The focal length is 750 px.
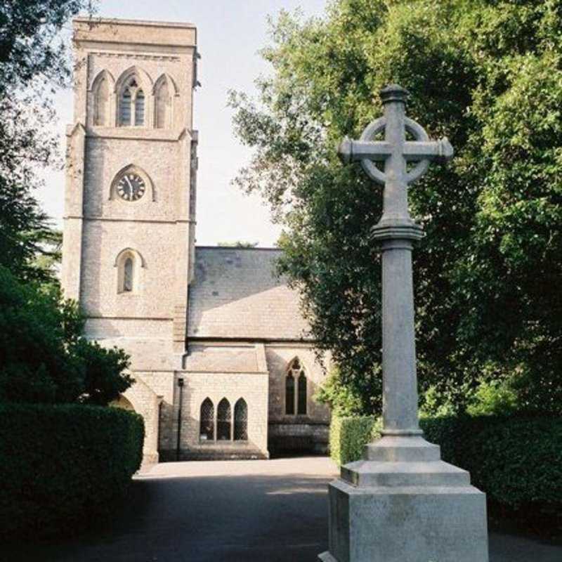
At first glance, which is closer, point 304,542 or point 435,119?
point 304,542

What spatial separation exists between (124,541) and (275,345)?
84.0ft

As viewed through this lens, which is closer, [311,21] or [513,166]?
[513,166]

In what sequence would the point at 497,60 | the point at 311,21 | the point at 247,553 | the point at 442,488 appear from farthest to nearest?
1. the point at 311,21
2. the point at 497,60
3. the point at 247,553
4. the point at 442,488

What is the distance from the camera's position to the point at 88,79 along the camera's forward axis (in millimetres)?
37125

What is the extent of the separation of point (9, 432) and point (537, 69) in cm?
974

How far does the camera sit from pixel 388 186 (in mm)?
7008

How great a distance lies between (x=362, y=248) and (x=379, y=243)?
768cm

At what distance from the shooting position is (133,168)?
120 ft

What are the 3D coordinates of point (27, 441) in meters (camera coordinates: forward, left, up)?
(12.28, 4.13, -2.62)

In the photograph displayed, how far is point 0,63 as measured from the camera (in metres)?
11.1

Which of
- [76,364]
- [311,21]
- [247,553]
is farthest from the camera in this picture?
[311,21]

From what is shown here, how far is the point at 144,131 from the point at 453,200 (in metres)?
27.1

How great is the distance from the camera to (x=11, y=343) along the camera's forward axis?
14.2 meters

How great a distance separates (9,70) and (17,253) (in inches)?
229

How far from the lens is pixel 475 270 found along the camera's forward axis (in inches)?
439

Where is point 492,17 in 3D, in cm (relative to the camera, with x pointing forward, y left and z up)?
(1172, -329, 409)

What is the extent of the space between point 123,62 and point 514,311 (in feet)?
100

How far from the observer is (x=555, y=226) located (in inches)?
407

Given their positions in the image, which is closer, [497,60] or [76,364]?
[497,60]

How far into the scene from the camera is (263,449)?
110 feet

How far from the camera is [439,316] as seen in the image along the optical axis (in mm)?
13969

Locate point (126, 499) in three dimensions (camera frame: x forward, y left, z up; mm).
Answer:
(17031, 3502, -4931)
